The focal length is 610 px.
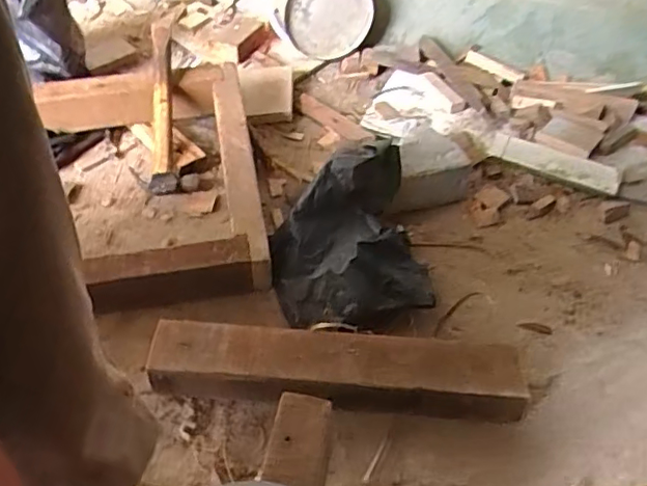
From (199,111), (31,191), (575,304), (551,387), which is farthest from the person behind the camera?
(199,111)

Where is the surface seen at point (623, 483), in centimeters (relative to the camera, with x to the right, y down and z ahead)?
(27.9, 22.4, 58.6)

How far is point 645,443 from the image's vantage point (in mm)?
612

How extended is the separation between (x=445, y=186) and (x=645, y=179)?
0.307 meters

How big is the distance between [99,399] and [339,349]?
0.330 metres

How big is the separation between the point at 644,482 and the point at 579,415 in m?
0.078

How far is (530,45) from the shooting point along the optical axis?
1.094 metres

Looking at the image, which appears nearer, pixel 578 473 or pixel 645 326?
pixel 578 473

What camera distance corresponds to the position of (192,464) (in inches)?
22.50

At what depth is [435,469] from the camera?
582mm

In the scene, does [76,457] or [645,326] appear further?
[645,326]

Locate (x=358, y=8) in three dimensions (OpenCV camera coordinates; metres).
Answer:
(0.058, -0.398, 1.043)

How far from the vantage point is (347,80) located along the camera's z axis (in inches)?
41.81

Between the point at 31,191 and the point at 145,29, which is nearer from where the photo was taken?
the point at 31,191

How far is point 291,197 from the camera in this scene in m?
0.836

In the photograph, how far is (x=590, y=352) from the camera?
0.691m

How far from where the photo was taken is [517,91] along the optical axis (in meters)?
1.018

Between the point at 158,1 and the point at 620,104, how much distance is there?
35.39 inches

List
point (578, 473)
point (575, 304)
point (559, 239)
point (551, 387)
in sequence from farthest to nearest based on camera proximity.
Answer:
1. point (559, 239)
2. point (575, 304)
3. point (551, 387)
4. point (578, 473)

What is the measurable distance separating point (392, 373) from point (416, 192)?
285mm

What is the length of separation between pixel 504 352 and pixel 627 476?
154mm

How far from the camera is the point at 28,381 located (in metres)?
0.290

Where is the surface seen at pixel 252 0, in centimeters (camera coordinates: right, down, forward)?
(-15.5, -52.7, 132.1)
